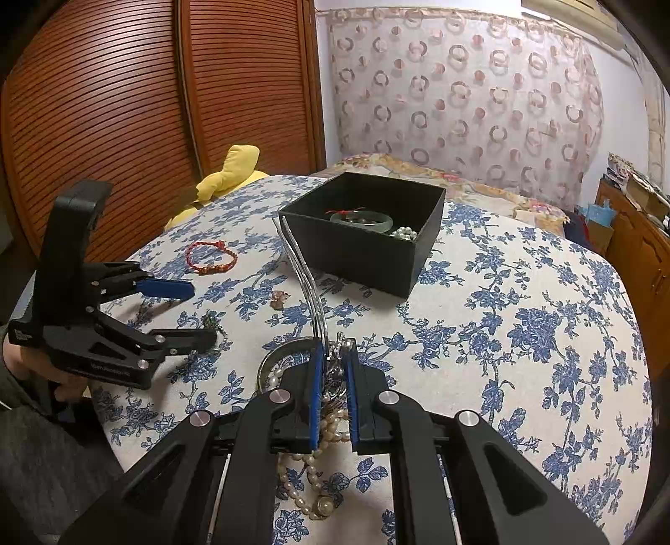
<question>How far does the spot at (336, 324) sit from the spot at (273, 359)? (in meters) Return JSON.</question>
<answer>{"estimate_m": 0.056}</answer>
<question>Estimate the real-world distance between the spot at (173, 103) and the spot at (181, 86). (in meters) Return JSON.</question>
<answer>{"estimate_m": 0.072}</answer>
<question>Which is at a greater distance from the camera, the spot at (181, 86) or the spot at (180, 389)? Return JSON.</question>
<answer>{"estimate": "spot at (181, 86)"}</answer>
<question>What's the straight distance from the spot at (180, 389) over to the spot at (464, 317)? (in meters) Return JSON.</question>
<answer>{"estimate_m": 0.229}</answer>
